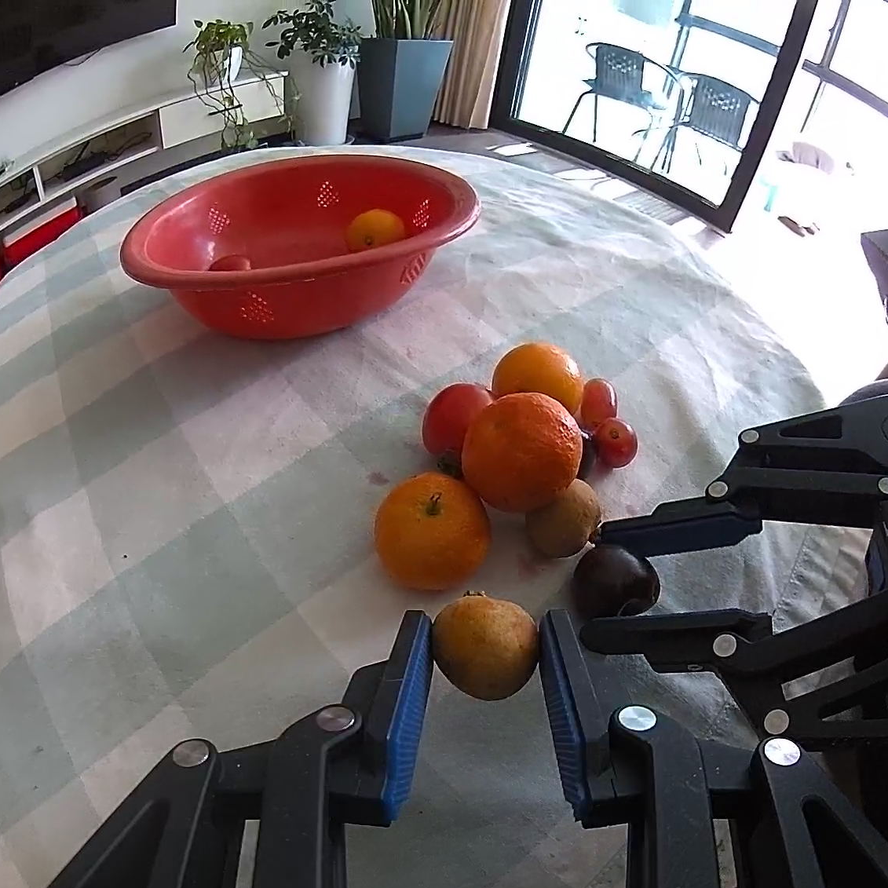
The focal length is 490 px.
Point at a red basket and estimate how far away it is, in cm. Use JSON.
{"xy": [278, 286], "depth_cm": 16.9}
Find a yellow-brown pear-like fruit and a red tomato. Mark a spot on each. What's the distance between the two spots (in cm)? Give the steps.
Yellow-brown pear-like fruit: at (484, 645), depth ≈ 11.0 cm
Red tomato: at (452, 413), depth ≈ 17.7 cm
Gap across the image ≈ 6.8 cm
Depth gap = 17.7 - 11.0 = 6.7 cm
Distance = √(gap across the image² + depth gap²) = √(6.8² + 6.7²) = 9.5 cm
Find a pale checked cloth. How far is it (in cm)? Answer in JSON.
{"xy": [107, 472], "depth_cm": 16.5}
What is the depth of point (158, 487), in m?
0.166
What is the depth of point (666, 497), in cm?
20.3
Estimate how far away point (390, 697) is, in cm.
8.6
